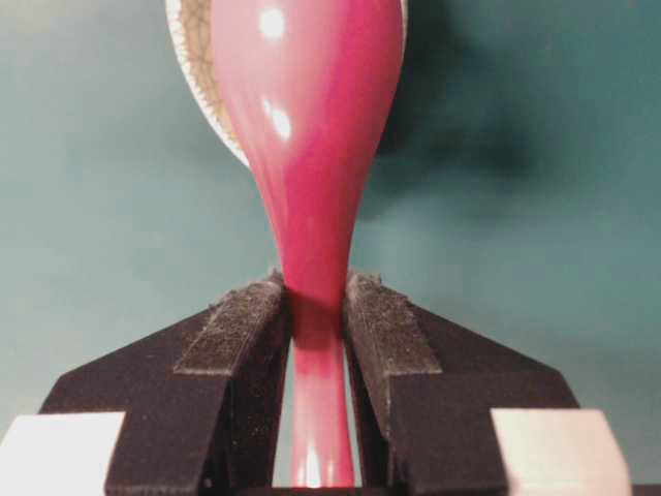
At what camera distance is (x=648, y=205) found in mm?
211

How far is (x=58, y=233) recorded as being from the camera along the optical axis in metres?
0.225

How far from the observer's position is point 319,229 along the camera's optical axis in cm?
15.2

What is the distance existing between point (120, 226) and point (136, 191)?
1.3 centimetres

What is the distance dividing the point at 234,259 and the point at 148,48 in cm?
7.3

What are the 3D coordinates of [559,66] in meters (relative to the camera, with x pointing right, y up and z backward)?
(0.072, 0.059, -0.206)

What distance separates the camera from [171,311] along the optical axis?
0.747 feet

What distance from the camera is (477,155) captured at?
0.697ft

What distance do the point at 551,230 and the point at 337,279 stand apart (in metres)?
0.091

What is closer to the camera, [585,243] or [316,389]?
[316,389]

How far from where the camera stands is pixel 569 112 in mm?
208

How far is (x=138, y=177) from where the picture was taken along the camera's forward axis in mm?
220

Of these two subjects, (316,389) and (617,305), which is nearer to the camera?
(316,389)

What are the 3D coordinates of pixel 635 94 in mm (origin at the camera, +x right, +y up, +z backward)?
(95, 50, -206)

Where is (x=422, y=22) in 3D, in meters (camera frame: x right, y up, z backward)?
(0.030, 0.072, -0.206)

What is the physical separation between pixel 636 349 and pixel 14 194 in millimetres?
212

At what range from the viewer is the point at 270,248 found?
0.222 meters

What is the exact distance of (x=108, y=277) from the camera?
0.227 metres

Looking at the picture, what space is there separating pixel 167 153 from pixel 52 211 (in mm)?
44

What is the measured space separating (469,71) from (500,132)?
21 millimetres
